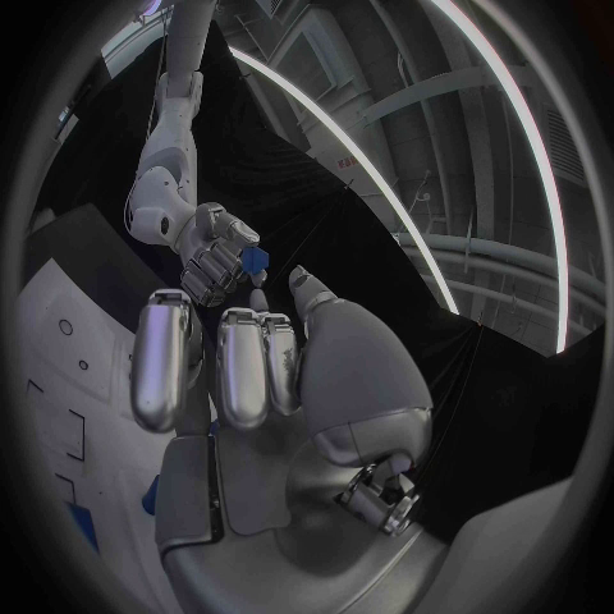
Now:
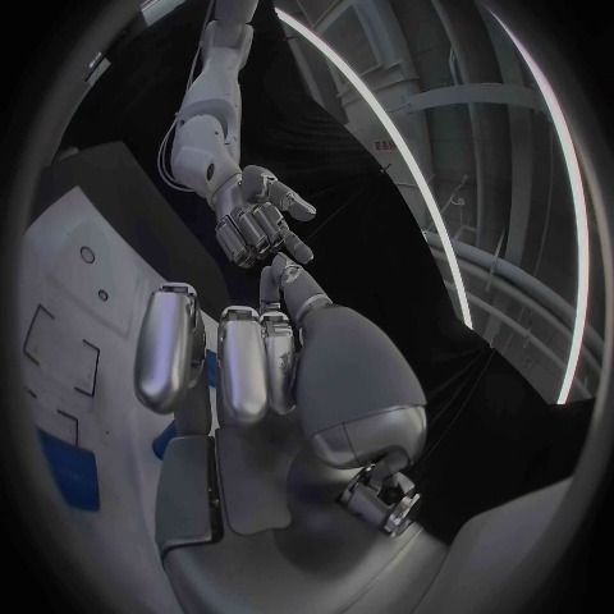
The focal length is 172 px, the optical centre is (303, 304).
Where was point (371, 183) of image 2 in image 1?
[337, 202]
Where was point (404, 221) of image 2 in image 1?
[374, 230]
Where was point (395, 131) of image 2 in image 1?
[354, 146]
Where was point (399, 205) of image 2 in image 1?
[367, 216]
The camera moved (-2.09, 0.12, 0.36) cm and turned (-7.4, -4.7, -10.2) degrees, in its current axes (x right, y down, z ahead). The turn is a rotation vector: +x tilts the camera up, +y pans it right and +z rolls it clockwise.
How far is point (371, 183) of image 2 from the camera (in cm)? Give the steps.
Same point in image 1: (337, 202)
Lens distortion: too large to triangulate
Depth by eye: about 92.2 cm
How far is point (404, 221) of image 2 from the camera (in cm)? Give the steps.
Same point in image 1: (374, 230)
Lens distortion: too large to triangulate
Depth by eye: about 96.7 cm
